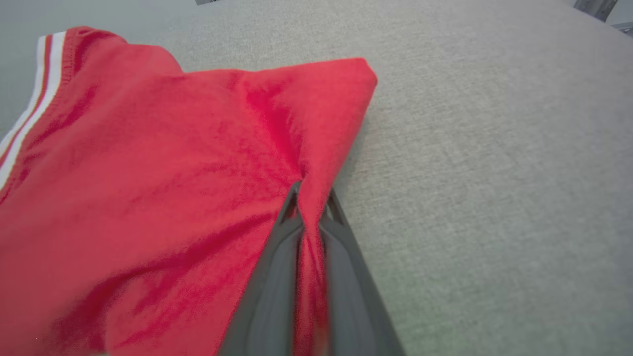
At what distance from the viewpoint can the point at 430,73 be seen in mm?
151

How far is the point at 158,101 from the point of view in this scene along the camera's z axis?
0.15 metres

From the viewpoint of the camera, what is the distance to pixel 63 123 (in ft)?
0.51

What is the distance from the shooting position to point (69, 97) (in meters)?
0.16

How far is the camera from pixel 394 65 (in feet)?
0.53

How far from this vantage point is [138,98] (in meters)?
0.15

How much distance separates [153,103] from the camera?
5.86 inches

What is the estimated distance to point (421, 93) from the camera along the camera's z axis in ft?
0.47

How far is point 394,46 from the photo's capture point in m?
0.17
